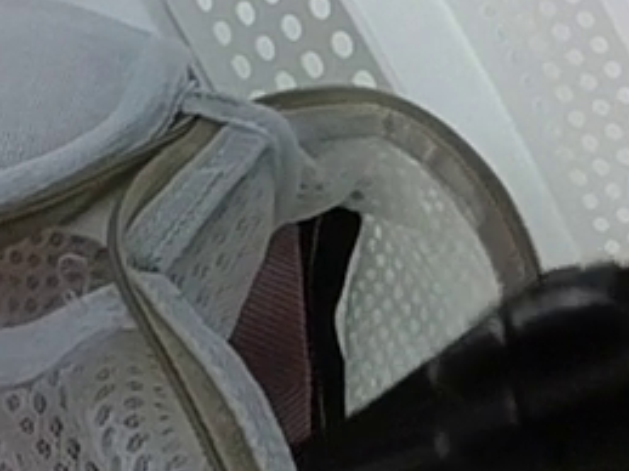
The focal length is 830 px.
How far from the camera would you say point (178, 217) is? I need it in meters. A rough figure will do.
0.13
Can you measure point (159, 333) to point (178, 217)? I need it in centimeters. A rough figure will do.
3
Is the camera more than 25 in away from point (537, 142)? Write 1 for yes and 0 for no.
0
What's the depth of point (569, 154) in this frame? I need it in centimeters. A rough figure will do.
44
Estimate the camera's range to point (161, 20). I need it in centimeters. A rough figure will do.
31
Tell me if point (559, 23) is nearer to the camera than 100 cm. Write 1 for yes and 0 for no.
1
